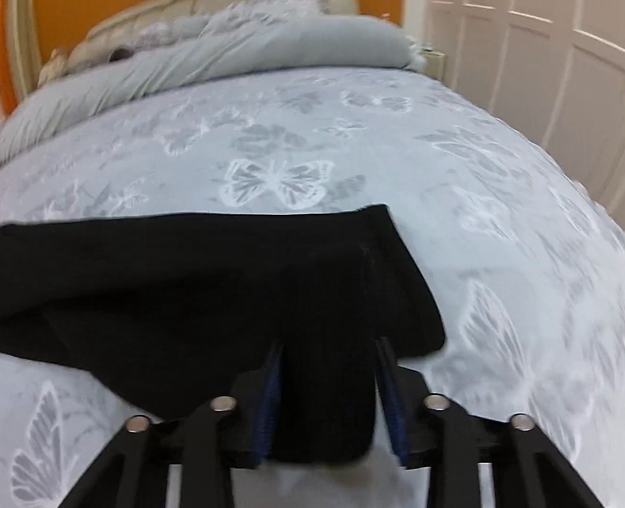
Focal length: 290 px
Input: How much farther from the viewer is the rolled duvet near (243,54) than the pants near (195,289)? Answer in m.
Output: approximately 0.480 metres
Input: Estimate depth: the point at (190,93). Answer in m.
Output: approximately 0.607 metres
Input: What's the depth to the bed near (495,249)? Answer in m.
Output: approximately 0.203 metres
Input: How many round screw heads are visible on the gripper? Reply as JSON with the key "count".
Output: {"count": 4}
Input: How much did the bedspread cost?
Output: The photo can't tell us what the bedspread cost.
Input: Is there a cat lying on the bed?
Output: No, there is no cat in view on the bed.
